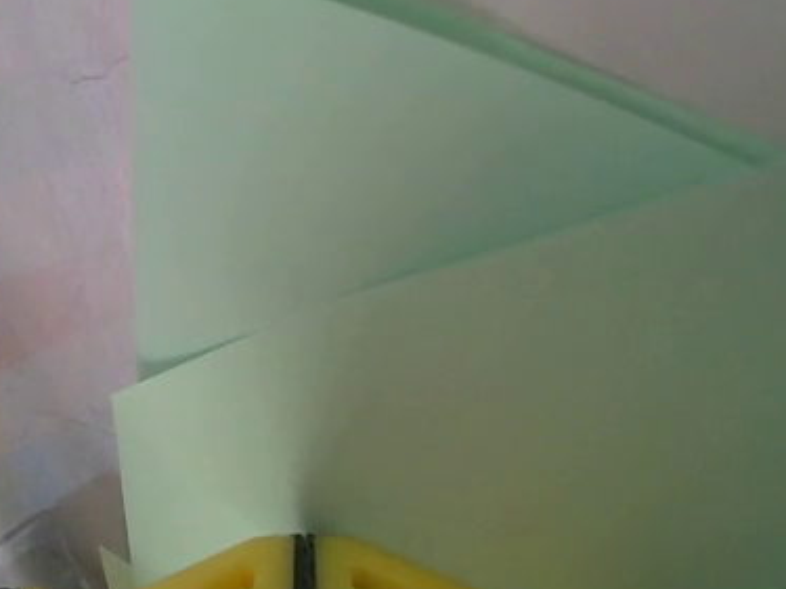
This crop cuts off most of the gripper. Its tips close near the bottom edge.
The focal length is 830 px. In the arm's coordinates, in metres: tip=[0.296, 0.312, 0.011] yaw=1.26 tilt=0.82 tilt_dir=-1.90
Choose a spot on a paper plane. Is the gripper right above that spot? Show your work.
Paper plane: pixel (514, 395)
Spot straight below the gripper: (324, 568)
Error right in the image ≈ 0.022 m
Error up in the image ≈ 0.035 m
Image right, in the arm's axes = (cos(yaw), sin(yaw)) = (cos(1.26), sin(1.26)) = (0.306, 0.952)
Image up, in the arm's axes = (-sin(yaw), cos(yaw)) = (-0.952, 0.306)
Move = error right × image right + error up × image up = 0.022 × (0.306, 0.952) + 0.035 × (-0.952, 0.306) = (-0.027, 0.032) m
New position = tip + move = (0.296, 0.312) + (-0.027, 0.032) = (0.269, 0.344) m
Length of the move = √((-0.027)² + 0.032²) = 0.042 m
Lined up (within 0.02 m)? 0.042 ≥ 0.02, so no
